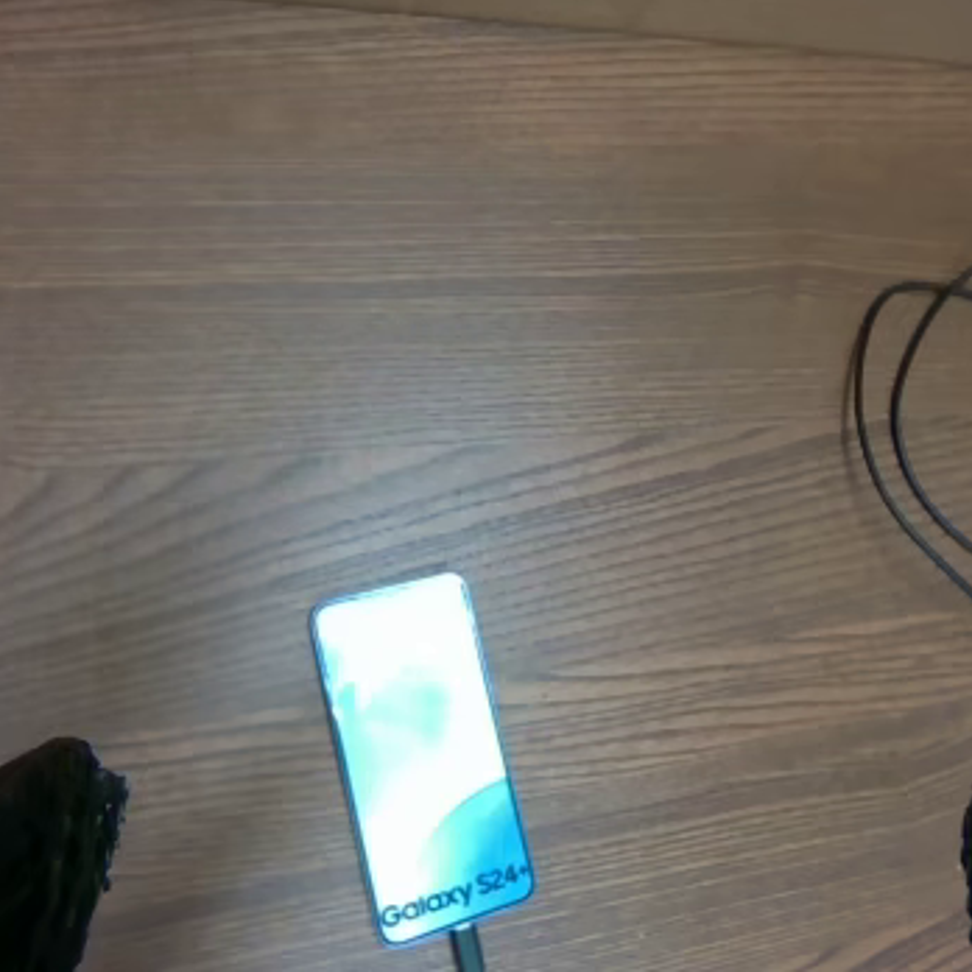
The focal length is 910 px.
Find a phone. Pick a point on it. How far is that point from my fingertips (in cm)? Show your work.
Where the fingertips would meet: at (544, 792), depth ≈ 9.5 cm
Phone: at (398, 646), depth ≈ 43.4 cm
Ahead = object depth - fingertip depth = 43.4 - 9.5 = 33.9 cm
Right of the fingertips ≈ -7.3 cm
Down from the fingertips ≈ 5.0 cm
Total distance = sqrt(ahead^2 + right^2 + down^2) = sqrt(33.9^2 + (-7.3)^2 + 5.0^2) = 35.0 cm
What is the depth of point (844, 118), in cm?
60.3
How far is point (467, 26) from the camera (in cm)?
52.9
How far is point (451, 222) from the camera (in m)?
0.499
